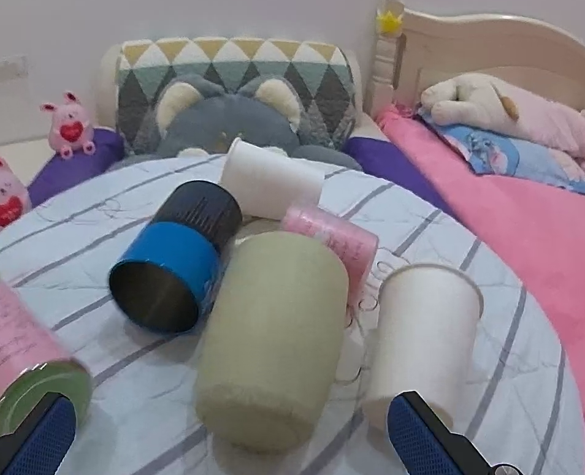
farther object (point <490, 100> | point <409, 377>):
point <490, 100>
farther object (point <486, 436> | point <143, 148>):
point <143, 148>
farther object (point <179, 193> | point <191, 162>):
point <191, 162>
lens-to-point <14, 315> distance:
15.7 centimeters
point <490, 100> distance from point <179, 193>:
110.0 centimeters
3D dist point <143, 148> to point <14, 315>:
85.1 centimeters
